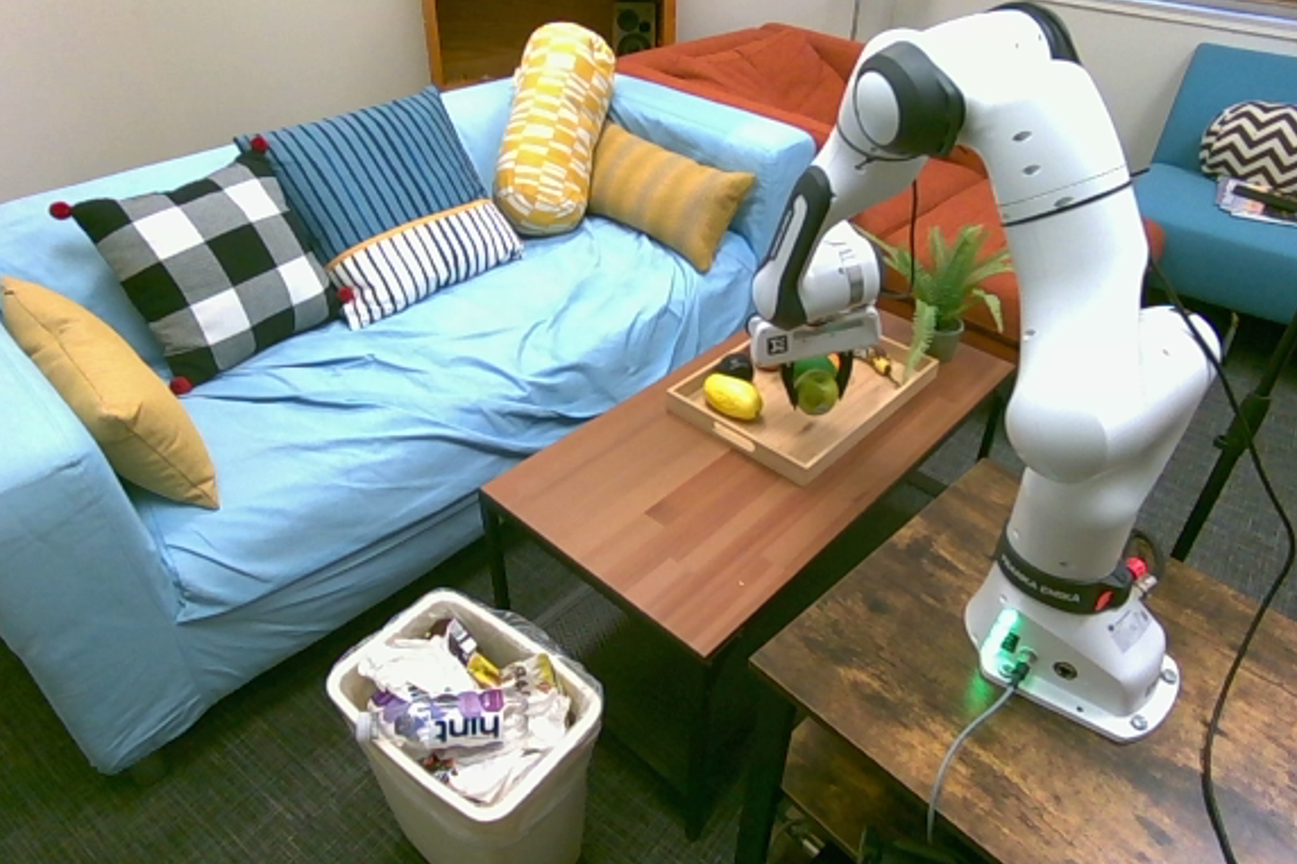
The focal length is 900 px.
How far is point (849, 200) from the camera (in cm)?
104.1
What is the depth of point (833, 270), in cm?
118.0
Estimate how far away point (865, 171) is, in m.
1.02
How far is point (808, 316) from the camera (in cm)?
117.8
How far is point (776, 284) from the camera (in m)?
1.17
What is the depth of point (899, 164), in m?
1.00
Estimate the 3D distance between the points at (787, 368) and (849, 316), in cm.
12.6
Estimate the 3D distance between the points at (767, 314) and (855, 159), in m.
0.26
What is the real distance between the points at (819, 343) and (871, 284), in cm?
18.9
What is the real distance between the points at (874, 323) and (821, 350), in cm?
8.7
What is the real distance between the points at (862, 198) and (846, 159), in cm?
4.8
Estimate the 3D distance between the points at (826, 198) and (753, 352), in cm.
36.7
